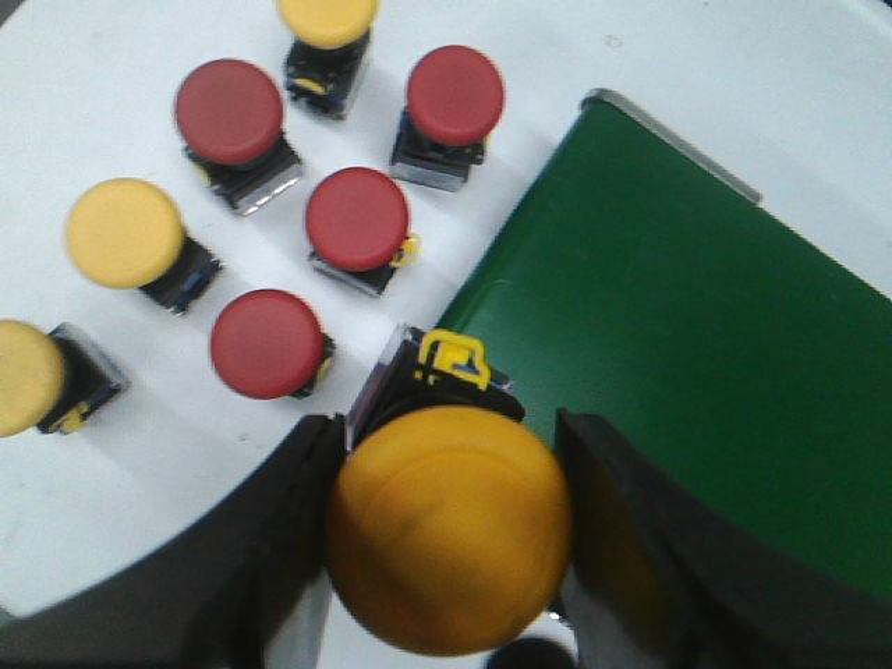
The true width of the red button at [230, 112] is 37 mm.
